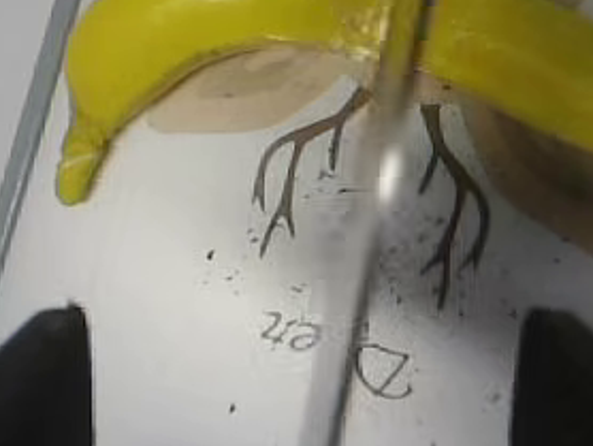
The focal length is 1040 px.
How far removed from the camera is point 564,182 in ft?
0.976

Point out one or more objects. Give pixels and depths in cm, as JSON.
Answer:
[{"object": "blade", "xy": [382, 165], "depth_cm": 30.3}, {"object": "banana", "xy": [233, 3], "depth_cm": 27.4}]

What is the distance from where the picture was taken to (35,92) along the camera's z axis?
318mm

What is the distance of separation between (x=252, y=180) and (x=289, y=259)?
0.025 meters

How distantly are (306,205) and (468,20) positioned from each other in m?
0.074

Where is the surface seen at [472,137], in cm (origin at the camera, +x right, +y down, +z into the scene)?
(5.0, -2.4, 30.0)

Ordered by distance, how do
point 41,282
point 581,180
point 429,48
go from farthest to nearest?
1. point 41,282
2. point 581,180
3. point 429,48

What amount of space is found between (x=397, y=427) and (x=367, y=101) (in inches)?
3.69

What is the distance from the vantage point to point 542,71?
26.8 cm

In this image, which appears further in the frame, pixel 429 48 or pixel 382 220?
pixel 382 220

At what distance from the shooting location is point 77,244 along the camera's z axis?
316 millimetres

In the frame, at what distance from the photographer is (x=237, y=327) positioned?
0.312 m

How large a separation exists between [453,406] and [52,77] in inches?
9.19

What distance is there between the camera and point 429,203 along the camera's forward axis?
0.991 feet

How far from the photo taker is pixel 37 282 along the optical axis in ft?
1.046

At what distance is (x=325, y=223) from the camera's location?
30.6cm

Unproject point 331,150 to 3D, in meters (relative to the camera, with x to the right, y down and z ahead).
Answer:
(0.010, -0.021, 0.304)

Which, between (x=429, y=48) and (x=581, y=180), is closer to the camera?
(x=429, y=48)
